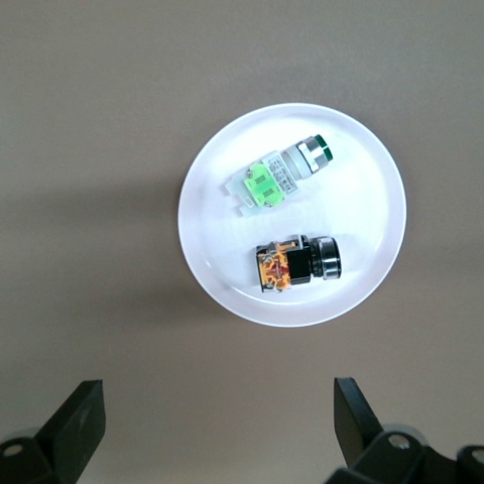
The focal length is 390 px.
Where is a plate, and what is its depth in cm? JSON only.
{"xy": [364, 202], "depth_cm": 32.7}
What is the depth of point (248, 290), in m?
0.35
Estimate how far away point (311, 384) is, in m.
0.38
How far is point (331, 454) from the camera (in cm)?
39.7
